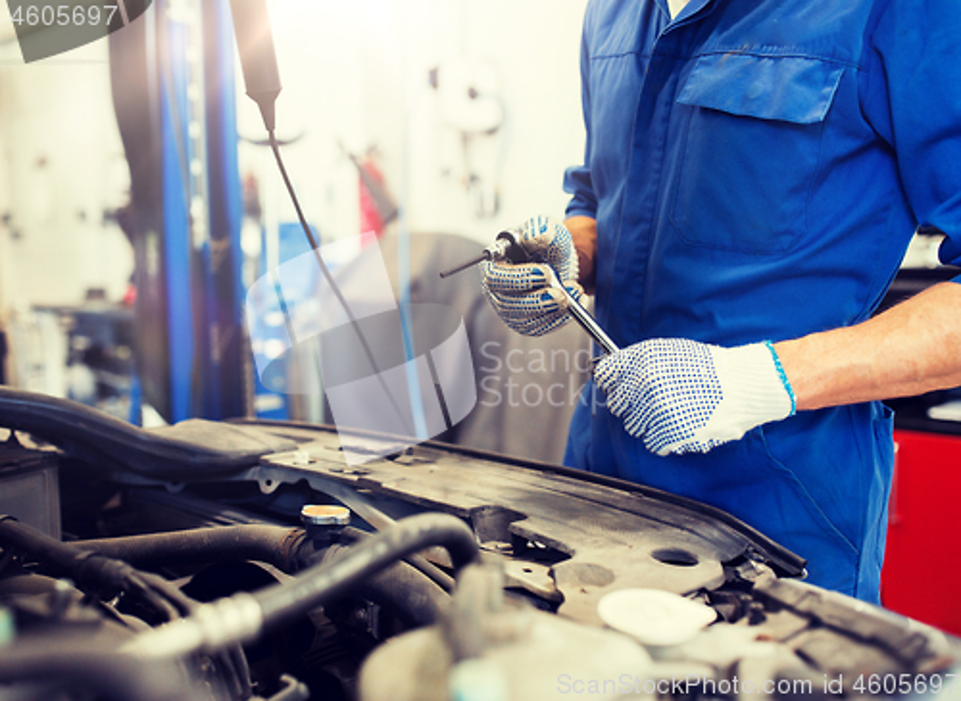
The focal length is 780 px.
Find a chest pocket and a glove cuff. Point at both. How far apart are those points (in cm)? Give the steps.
Chest pocket: pixel (750, 150), depth ≈ 72.3 cm
Glove cuff: pixel (756, 383), depth ≈ 65.9 cm
Offset across the image ≈ 21.3 cm
Depth offset = 72.3 - 65.9 = 6.4 cm
Distance = √(offset across the image² + depth offset²) = √(21.3² + 6.4²) = 22.2 cm
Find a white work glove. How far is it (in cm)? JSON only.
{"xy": [694, 392], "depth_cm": 66.7}
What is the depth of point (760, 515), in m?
0.72
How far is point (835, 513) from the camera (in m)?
0.71
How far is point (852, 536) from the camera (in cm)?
71.3
